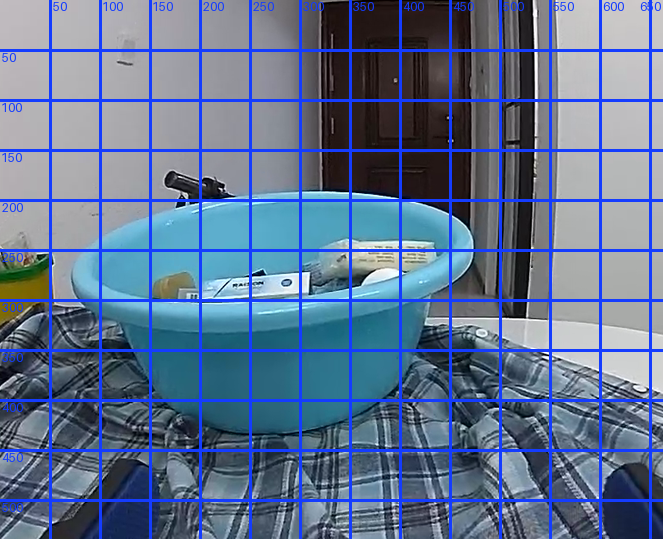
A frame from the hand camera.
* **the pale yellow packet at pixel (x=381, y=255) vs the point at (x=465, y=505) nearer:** the point at (x=465, y=505)
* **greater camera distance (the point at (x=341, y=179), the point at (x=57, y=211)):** the point at (x=341, y=179)
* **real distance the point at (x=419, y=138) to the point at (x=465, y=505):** 410.3 cm
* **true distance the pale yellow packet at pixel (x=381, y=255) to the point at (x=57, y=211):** 106.1 cm
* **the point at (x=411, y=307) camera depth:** 33.2 cm
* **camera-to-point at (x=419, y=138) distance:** 413.3 cm
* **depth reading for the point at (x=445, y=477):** 28.9 cm
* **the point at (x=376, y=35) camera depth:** 399.4 cm
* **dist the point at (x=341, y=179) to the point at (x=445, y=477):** 412.0 cm
